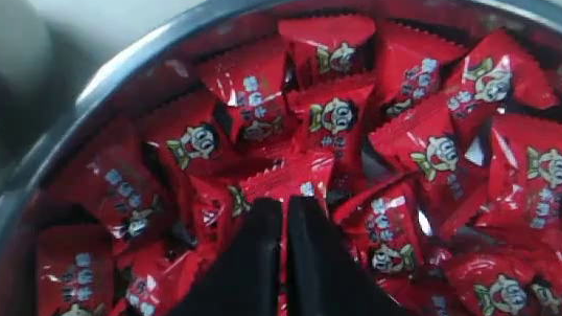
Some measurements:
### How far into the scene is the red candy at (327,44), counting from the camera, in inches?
6.2 inches

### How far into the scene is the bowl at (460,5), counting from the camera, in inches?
6.0 inches

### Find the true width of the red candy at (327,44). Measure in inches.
0.7 inches

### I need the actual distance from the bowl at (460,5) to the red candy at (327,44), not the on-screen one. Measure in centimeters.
4.1 centimeters

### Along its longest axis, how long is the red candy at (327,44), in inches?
1.0 inches

